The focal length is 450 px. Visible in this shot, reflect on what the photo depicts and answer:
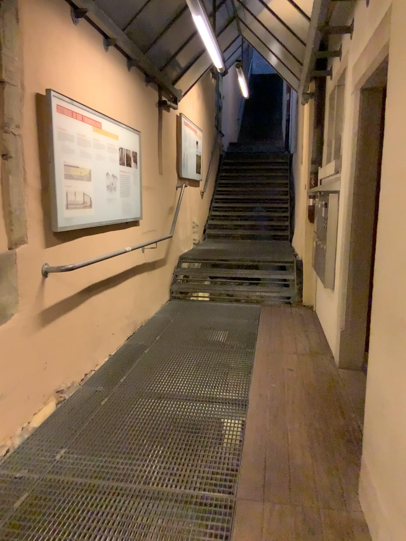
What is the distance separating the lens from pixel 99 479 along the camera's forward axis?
2.12m

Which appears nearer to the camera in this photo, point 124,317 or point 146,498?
point 146,498

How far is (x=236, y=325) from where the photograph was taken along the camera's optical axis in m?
4.67

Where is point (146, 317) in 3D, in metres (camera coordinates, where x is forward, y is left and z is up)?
(4.89, 0.62, -0.57)

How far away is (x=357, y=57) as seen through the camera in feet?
9.59

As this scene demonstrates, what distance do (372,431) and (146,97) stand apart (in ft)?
13.5

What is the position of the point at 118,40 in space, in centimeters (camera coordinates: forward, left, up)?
(383, 72, 192)

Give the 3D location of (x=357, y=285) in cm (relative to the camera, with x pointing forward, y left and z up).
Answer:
(344, -119, -16)

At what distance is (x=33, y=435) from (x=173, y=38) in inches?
138

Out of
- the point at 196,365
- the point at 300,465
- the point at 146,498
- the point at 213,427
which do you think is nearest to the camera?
the point at 146,498

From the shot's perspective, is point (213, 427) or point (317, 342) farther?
point (317, 342)

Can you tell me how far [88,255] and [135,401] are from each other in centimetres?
119

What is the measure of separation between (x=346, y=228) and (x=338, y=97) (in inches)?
43.5

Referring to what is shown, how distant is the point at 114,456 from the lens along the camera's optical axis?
7.58 ft

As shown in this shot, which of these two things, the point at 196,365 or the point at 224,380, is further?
the point at 196,365

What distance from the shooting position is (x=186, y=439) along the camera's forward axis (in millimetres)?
2482

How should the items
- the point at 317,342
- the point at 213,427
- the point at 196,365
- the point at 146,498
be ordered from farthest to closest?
the point at 317,342 > the point at 196,365 > the point at 213,427 > the point at 146,498

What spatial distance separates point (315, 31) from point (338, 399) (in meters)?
2.89

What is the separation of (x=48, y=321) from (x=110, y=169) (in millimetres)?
1488

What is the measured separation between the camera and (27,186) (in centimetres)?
264

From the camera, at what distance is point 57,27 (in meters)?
2.94

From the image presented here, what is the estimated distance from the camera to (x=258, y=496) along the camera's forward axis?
6.61 feet

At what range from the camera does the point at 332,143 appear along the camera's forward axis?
3977 mm
